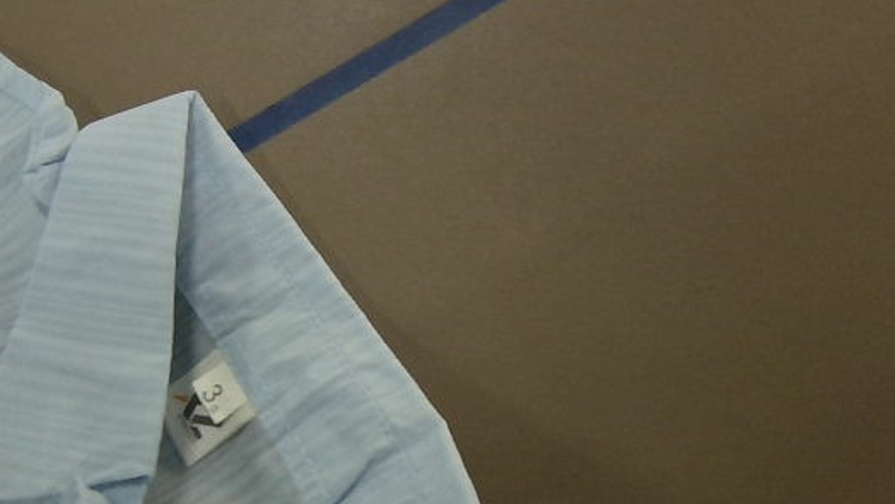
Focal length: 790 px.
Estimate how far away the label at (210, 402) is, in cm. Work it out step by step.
True span ≈ 2.4 cm
Endpoints: (169, 432), (238, 383)
Span in pixels = √((238 − 169)² + (432 − 383)²) = 85 px
Distance = focal length × true span ÷ span in pixels = 790 × 2.4 ÷ 85 = 22.3 cm
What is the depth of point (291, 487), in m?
0.213
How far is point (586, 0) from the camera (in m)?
0.248
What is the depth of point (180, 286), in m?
0.229
